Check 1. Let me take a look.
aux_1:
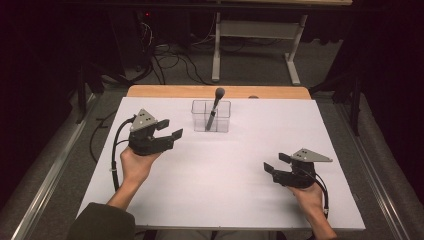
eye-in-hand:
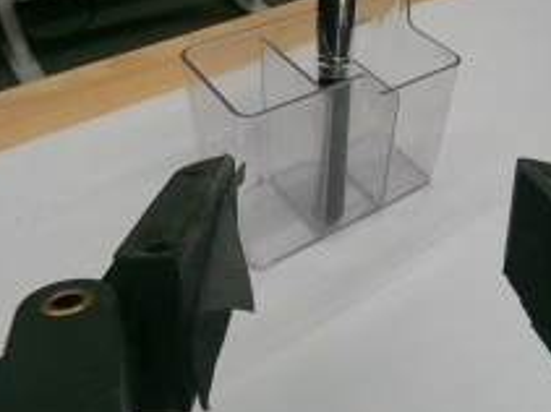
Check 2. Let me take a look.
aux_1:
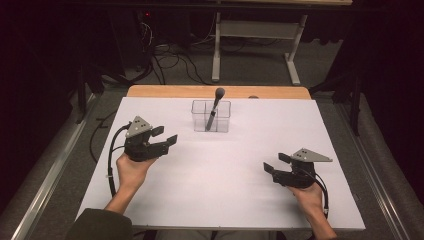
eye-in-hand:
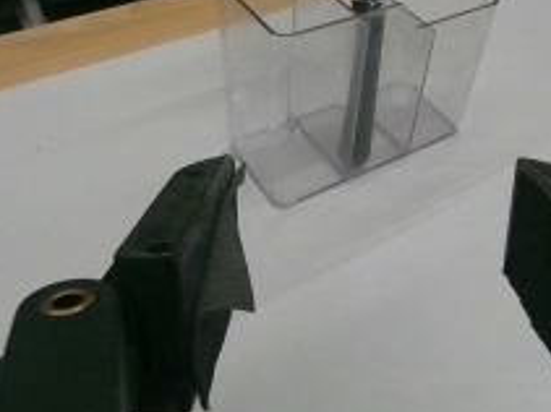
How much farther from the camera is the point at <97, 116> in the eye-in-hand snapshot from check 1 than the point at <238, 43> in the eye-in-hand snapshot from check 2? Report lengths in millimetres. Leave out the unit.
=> 172
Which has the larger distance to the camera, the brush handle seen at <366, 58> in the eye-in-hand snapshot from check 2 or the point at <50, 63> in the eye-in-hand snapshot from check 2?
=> point at <50, 63> in the eye-in-hand snapshot from check 2
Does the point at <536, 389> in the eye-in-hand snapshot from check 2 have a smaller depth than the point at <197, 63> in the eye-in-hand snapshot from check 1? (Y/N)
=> Y
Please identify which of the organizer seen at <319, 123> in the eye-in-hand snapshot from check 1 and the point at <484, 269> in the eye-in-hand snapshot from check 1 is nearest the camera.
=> organizer seen at <319, 123> in the eye-in-hand snapshot from check 1
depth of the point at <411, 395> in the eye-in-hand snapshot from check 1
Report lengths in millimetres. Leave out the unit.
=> 250
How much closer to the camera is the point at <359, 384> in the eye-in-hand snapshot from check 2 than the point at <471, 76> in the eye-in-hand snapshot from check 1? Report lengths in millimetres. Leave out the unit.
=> 188
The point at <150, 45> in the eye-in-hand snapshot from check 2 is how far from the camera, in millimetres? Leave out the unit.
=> 423
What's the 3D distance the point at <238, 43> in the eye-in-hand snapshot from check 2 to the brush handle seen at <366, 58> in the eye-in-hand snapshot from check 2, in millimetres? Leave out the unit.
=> 57
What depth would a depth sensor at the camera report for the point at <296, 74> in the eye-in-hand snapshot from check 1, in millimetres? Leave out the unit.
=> 257
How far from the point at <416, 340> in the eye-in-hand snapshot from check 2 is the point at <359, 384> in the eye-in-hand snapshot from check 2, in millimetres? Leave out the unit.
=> 33
